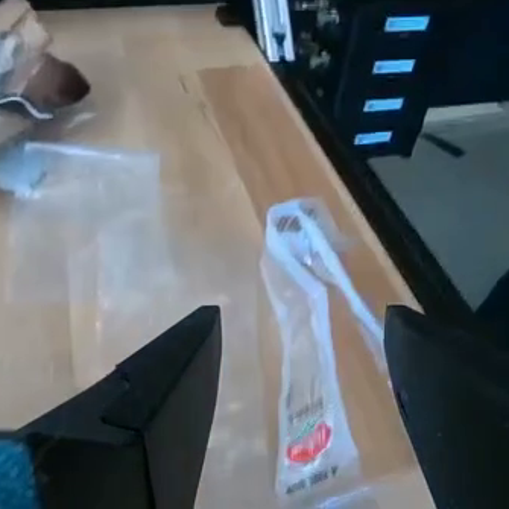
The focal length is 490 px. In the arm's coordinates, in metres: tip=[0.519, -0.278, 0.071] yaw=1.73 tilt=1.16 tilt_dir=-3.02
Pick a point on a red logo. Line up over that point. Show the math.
Red logo: pixel (309, 444)
Going straight down, the gripper lands at: (270, 460)
Gap right in the picture ≈ 0.010 m
Gap up in the picture ≈ -0.001 m
Picture right, in the arm's axes = (cos(yaw), sin(yaw)) = (cos(1.73), sin(1.73)) = (-0.159, 0.987)
Picture up, in the arm's axes = (-sin(yaw), cos(yaw)) = (-0.987, -0.159)
Move = gap right × picture right + gap up × picture up = 0.010 × (-0.159, 0.987) + (-0.001) × (-0.987, -0.159) = (-0.001, 0.010) m
Goal = tip + move = (0.519, -0.278) + (-0.001, 0.010) = (0.518, -0.268) m
Length of the move = √((-0.001)² + 0.010²) = 0.010 m
Lined up already (within 0.02 m)? 0.010 < 0.02, so yes
